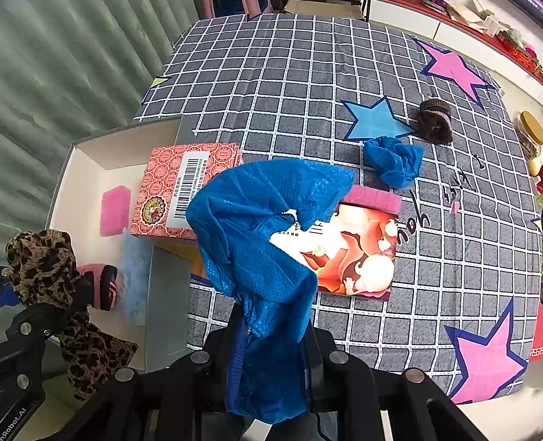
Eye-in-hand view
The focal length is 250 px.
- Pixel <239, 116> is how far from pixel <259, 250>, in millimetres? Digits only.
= 334
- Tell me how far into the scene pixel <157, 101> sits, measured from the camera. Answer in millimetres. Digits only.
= 406
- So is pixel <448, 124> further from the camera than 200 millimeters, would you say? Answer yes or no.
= yes
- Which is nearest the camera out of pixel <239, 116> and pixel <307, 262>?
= pixel <307, 262>
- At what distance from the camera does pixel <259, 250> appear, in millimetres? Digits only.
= 96
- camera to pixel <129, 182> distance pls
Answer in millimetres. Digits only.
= 354
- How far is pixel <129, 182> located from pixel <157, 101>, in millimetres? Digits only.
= 177
